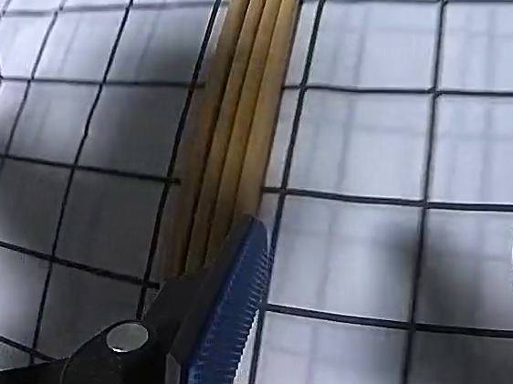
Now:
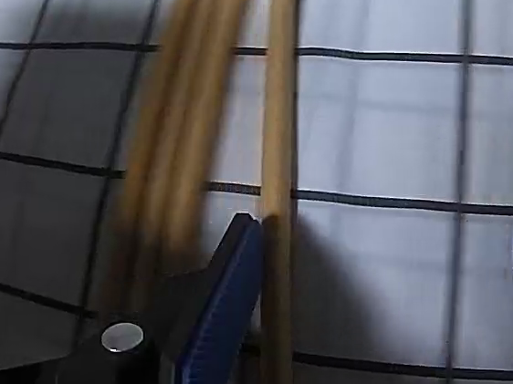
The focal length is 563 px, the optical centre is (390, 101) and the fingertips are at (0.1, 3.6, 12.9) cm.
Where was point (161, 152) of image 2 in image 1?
[203, 166]
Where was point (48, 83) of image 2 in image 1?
[119, 113]
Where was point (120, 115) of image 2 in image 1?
[176, 139]
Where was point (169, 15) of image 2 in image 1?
[212, 60]
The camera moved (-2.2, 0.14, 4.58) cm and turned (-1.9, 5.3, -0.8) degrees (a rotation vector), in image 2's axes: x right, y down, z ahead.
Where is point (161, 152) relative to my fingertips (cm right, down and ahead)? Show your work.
Match in image 1: (203, 166)
Lens distortion: too large to triangulate
Depth ≈ 13.7 cm
Right of the camera ≈ -5.9 cm
Down from the camera ≈ 1.3 cm
From the fingertips = (right, down, depth) - fingertips = (-5.9, 1.3, 13.7) - (0.1, 3.6, 12.9) = (-6.0, -2.3, 0.8) cm
Between the fingers? no
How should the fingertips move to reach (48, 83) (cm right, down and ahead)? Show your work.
Match in image 1: (119, 113)
Lens distortion: too large to triangulate
Depth ≈ 15.1 cm
Right of the camera ≈ -10.6 cm
Down from the camera ≈ -0.6 cm
From the fingertips = (right, down, depth) - fingertips = (-10.6, -0.6, 15.1) - (0.1, 3.6, 12.9) = (-10.7, -4.2, 2.2) cm
Between the fingers? no
